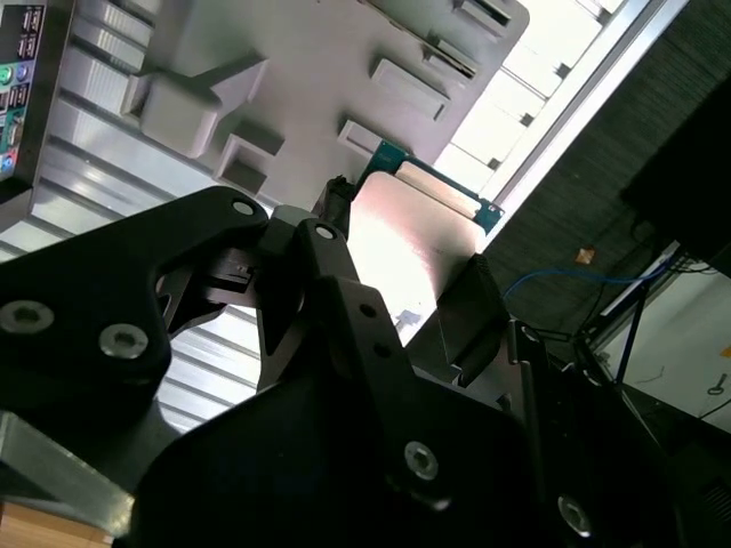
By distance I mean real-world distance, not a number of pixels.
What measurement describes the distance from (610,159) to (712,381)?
32.53 inches

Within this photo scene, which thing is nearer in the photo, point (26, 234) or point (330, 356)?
point (330, 356)

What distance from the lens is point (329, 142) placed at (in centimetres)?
34.1

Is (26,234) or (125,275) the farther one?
(26,234)

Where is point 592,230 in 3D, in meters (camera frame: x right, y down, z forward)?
(0.661, -0.117, 1.302)

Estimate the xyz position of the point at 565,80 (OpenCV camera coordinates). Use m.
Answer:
(0.146, -0.137, 0.323)

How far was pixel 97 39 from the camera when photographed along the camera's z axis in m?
0.307

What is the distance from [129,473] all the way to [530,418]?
0.229 feet

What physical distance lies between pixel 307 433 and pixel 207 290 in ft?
0.179

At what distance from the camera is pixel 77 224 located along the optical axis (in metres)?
0.379

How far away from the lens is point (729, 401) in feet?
4.825

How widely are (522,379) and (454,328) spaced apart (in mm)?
53

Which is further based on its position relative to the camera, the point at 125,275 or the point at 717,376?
the point at 717,376

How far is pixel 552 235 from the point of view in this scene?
1315 mm

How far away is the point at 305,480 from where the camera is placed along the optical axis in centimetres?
6.4

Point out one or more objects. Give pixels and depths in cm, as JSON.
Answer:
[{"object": "cpu", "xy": [414, 234], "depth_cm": 16.1}]

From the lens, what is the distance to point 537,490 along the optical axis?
7.3 cm

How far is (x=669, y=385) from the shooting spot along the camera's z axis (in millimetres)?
1435
